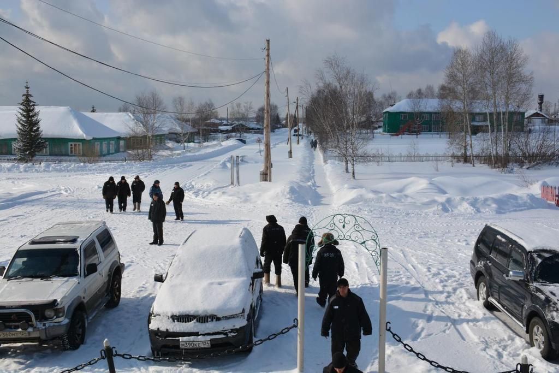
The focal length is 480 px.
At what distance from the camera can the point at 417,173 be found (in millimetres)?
36562

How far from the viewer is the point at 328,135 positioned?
3947 cm

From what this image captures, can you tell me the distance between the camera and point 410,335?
26.0ft

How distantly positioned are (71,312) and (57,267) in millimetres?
1188

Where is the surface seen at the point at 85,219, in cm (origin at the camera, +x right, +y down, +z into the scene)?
(-765, 129, 1903)

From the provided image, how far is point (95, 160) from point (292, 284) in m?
40.4

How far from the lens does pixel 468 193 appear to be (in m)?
23.9

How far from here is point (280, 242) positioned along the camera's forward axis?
33.5 ft

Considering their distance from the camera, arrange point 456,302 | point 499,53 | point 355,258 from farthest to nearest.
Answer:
point 499,53 > point 355,258 > point 456,302

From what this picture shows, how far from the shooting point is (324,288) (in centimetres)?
888

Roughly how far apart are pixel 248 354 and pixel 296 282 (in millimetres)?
2693

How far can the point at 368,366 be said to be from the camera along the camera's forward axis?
6.92m

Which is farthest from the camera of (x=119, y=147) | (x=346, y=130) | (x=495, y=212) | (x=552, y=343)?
(x=119, y=147)

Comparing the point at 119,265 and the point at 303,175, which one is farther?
the point at 303,175

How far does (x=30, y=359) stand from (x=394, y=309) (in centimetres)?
616

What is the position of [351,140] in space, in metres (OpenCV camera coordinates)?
(4.75, -3.03, 31.92)

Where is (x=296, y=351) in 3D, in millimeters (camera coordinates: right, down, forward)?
(263, 2530, 7383)

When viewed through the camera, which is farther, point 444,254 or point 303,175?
point 303,175

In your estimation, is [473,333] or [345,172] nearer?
[473,333]

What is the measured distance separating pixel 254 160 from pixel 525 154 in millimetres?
24896

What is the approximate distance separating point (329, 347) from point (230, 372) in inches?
64.7

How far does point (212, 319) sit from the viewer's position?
7.00 metres

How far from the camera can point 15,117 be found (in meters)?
56.7
